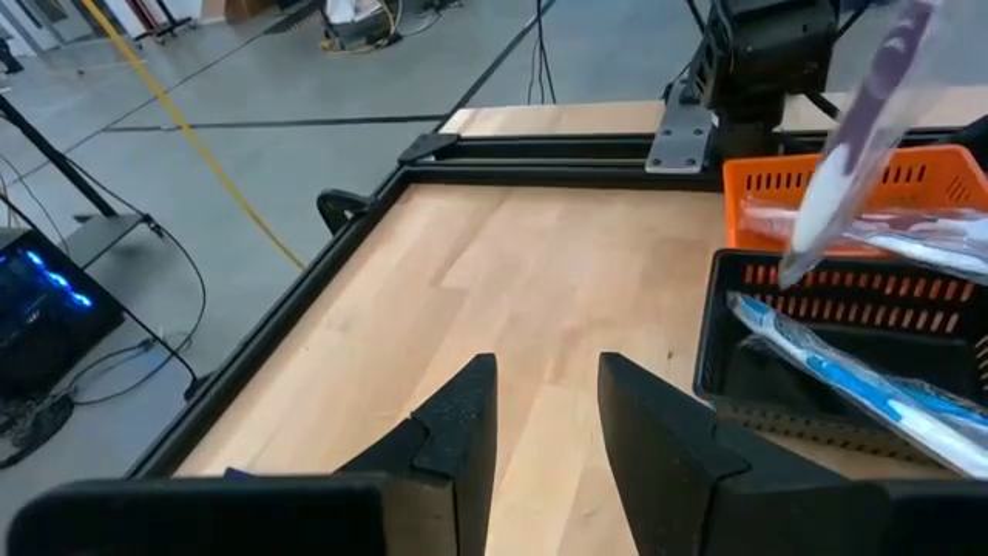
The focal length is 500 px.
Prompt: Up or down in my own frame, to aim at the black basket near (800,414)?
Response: Down.

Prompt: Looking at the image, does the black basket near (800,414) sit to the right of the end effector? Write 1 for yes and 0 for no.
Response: 1

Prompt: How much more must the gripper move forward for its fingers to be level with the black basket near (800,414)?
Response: About 0.121 m.

